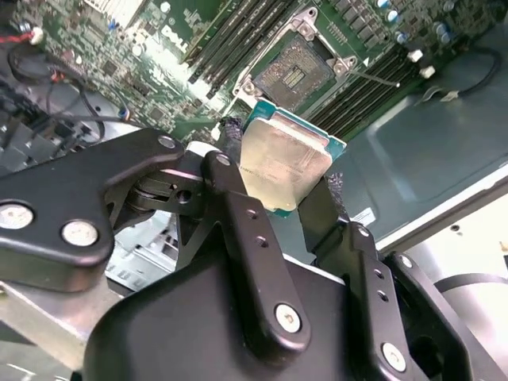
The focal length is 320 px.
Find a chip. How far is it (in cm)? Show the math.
Location: (282, 163)
Opposite edges: (241, 139), (317, 182)
Apparent span = √((317 - 241)² + (182 - 139)²) = 87 px
Actual span ≈ 4.2 cm
Depth = focal length × actual span / apparent span = 320 × 4.2 / 87 = 15.4 cm
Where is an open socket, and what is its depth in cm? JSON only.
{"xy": [298, 68], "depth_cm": 28.7}
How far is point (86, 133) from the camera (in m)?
0.351
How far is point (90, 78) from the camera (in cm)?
30.1
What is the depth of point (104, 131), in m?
0.321
